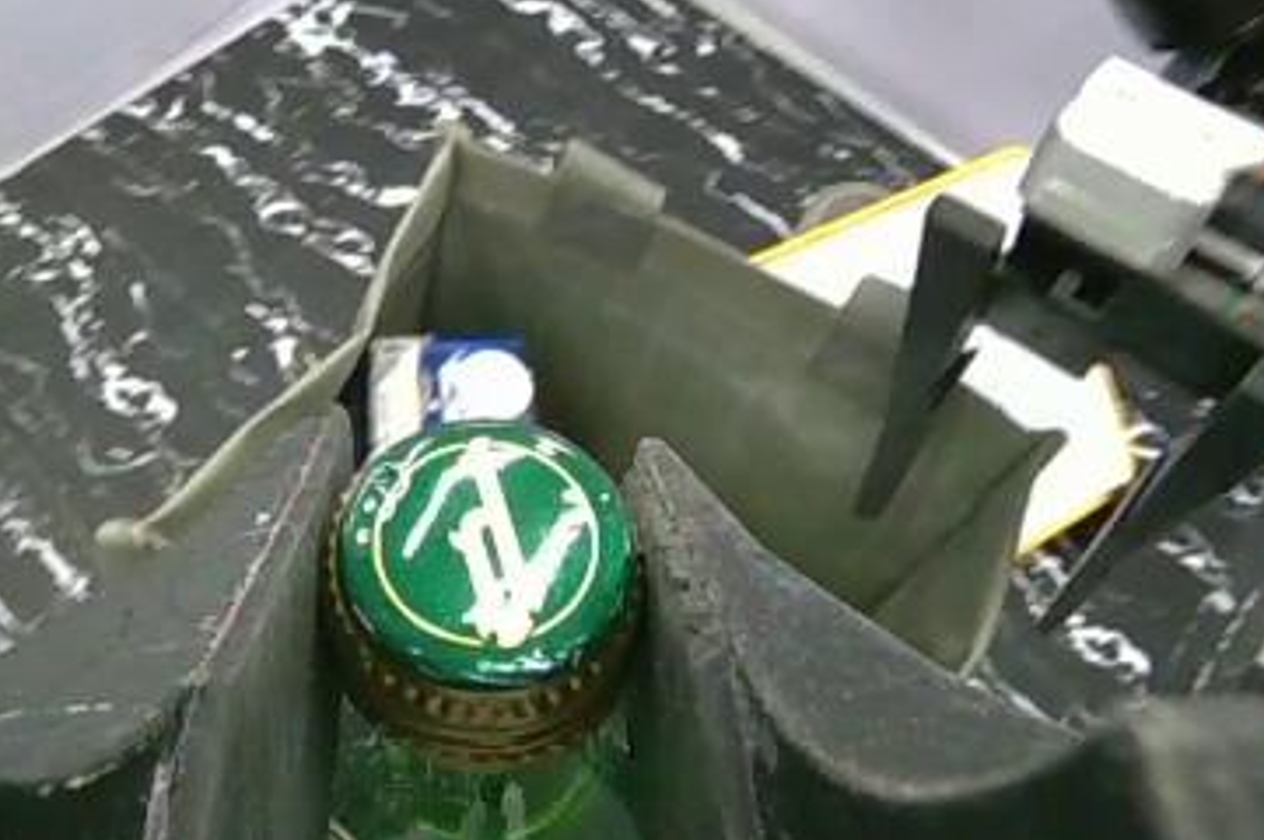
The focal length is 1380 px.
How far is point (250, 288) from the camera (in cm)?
82.1
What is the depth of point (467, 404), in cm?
50.5
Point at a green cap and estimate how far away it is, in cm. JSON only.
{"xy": [481, 582], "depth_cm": 11.3}
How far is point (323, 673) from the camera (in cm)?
9.8
